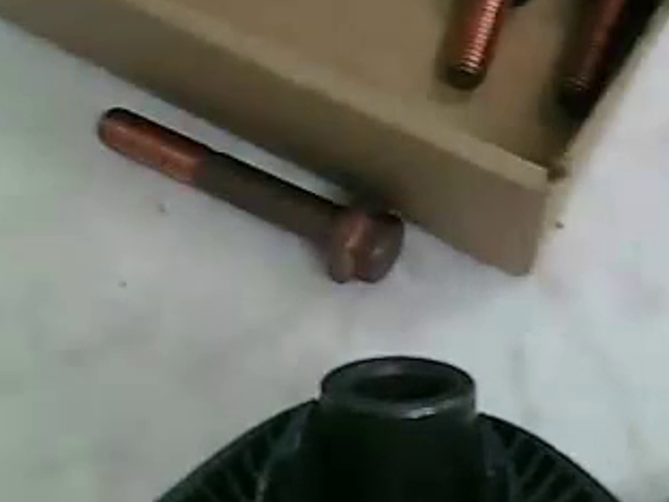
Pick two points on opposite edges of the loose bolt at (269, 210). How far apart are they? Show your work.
Actual size: about 7.3 cm
Edge pixels: (107, 147), (395, 259)
Size in pixels = sqrt((395 - 107)^2 + (259 - 147)^2) = 309 px
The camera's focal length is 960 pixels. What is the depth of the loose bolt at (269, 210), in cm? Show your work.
Distance = focal length * actual size / size in pixels = 960 * 7.3 / 309 = 22.7 cm
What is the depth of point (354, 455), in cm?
12.0
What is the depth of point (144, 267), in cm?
21.4
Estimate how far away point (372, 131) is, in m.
0.188
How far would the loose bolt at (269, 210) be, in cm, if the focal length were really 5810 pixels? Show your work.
Distance = focal length * actual size / size in pixels = 5810 * 7.3 / 309 = 137.3 cm
